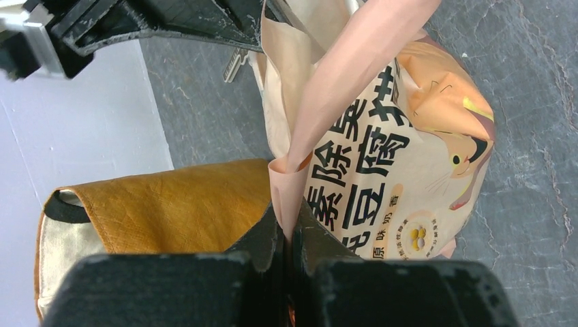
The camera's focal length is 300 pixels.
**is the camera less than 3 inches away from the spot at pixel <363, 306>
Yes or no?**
Yes

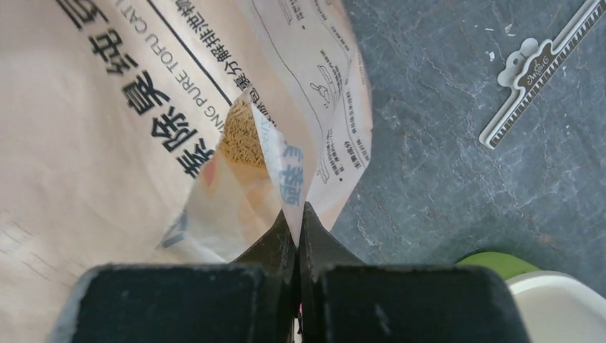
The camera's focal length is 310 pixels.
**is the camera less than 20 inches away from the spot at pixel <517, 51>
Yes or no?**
Yes

